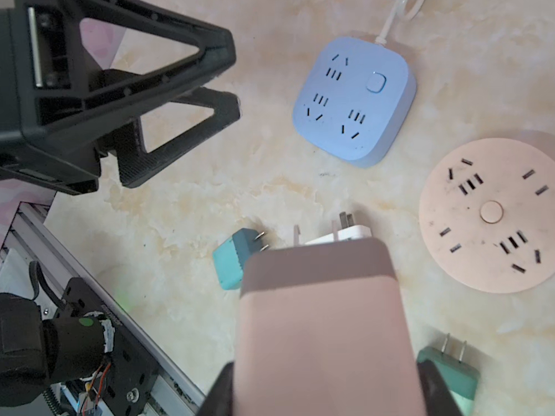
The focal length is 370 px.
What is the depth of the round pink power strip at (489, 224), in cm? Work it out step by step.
Actual span ≈ 9.9 cm
Edge pixels: (444, 270), (553, 161)
Span in the image = √((553 − 444)² + (270 − 161)²) = 154 px
Depth = focal length × actual span / span in the image = 370 × 9.9 / 154 = 23.8 cm
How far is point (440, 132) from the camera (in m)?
0.32
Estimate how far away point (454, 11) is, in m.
0.33
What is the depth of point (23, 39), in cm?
13.1
